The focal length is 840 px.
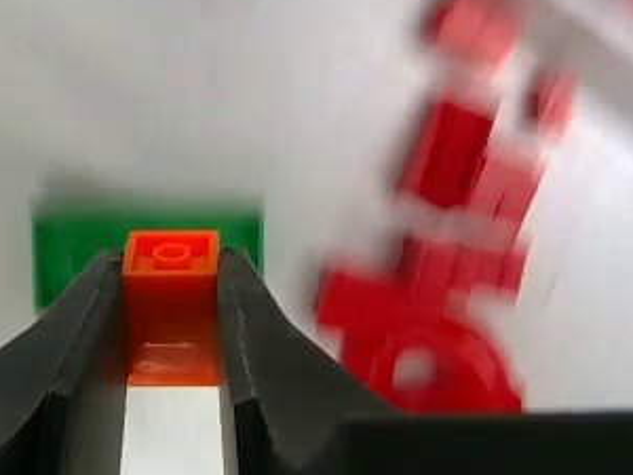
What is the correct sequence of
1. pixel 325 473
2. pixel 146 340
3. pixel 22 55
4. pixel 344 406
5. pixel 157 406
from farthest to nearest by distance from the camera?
pixel 157 406 → pixel 22 55 → pixel 146 340 → pixel 344 406 → pixel 325 473

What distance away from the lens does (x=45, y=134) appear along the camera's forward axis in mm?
225

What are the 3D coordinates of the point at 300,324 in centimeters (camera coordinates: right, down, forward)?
(-0.5, 2.4, 24.4)

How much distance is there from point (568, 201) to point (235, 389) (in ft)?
0.585

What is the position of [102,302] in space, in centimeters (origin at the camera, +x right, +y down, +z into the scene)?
(-2.9, 0.9, 11.2)

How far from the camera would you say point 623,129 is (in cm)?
24.3

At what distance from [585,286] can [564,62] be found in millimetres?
64

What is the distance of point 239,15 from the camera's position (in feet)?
0.737

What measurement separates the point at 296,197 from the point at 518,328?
0.074m

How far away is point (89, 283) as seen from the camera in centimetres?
12.0

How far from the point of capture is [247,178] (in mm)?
234

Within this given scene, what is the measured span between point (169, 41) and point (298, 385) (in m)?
0.158

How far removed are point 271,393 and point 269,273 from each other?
0.157 meters

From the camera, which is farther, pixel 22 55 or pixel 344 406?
pixel 22 55

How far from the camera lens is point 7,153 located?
0.225 metres

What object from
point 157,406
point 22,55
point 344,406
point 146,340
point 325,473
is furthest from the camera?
point 157,406

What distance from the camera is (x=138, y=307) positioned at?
135 millimetres

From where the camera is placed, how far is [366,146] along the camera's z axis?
23.6 centimetres

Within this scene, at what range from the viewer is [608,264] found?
0.251 meters

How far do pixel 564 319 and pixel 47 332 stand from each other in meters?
0.184

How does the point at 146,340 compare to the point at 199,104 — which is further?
the point at 199,104

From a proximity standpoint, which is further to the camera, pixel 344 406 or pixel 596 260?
pixel 596 260

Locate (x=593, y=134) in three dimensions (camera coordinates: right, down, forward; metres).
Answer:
(0.077, -0.029, 0.243)
